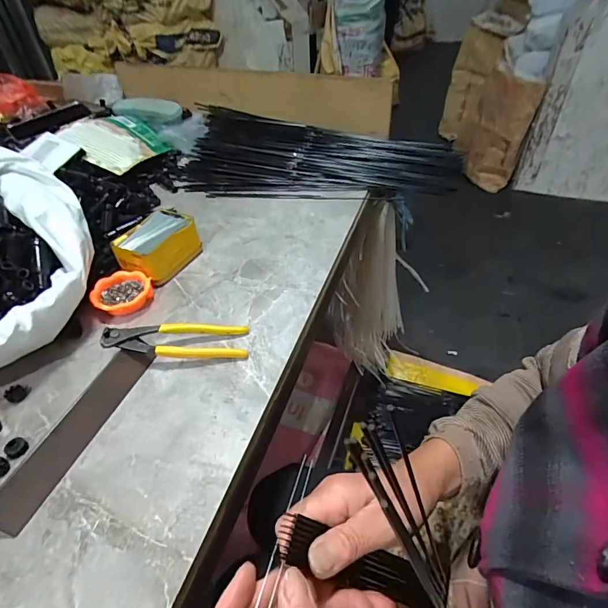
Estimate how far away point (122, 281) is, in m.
0.547
